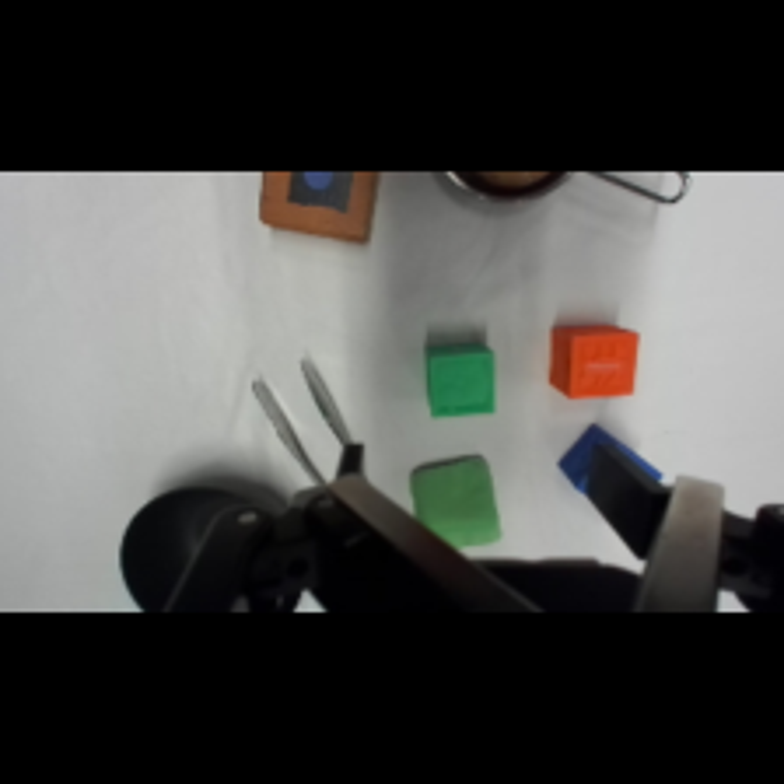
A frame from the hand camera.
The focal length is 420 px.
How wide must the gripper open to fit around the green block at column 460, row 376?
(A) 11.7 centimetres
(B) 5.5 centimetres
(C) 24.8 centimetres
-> B
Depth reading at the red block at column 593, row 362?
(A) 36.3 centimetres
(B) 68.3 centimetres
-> A
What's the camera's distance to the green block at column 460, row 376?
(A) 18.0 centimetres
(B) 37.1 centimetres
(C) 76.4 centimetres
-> B
